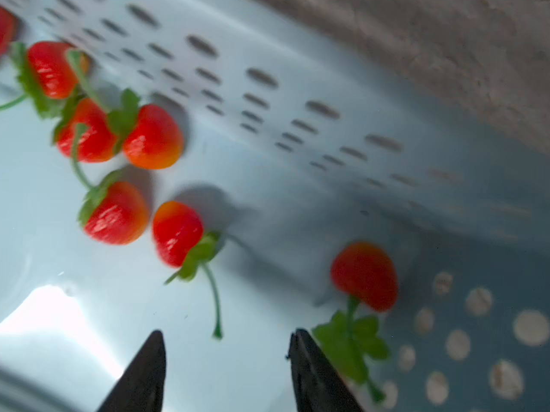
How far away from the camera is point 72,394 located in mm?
128

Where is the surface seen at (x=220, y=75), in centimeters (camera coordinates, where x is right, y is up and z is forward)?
(-1.5, 3.2, 7.2)

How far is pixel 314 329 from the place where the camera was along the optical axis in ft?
0.450

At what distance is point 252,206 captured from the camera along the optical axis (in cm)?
13.3

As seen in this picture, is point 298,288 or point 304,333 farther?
point 298,288

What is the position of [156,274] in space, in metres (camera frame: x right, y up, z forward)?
(-0.056, -0.029, 0.129)

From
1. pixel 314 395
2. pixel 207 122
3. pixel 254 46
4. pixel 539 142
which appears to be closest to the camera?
pixel 254 46

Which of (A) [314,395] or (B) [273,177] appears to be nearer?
(A) [314,395]

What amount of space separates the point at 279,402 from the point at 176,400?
0.047m

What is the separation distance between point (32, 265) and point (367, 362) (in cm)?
15.5

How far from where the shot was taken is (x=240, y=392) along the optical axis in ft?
0.451

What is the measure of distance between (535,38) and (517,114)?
0.033 m

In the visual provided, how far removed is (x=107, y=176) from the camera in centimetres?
11.7

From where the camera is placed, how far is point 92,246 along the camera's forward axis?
125mm

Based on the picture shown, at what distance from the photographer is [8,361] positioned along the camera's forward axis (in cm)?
12.3

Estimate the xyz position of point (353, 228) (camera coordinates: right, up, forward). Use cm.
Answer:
(3.4, -0.9, 13.9)

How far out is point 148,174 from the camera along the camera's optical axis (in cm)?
12.5

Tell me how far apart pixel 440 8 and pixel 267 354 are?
0.549 feet

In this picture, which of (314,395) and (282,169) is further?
(282,169)

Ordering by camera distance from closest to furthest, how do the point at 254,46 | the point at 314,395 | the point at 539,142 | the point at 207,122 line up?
1. the point at 254,46
2. the point at 314,395
3. the point at 207,122
4. the point at 539,142

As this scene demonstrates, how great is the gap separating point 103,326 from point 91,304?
0.43 inches

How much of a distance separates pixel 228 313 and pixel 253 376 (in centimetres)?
2.9

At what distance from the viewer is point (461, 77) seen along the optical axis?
5.62 inches
